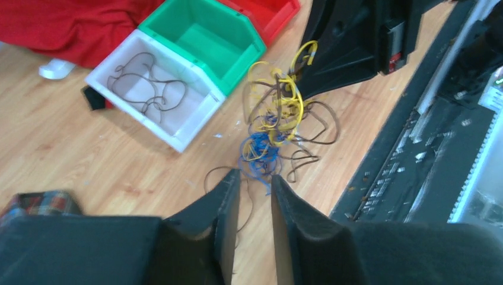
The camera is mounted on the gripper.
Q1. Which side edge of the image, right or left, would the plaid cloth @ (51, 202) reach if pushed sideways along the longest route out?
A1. right

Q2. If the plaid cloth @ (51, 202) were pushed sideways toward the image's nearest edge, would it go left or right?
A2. left

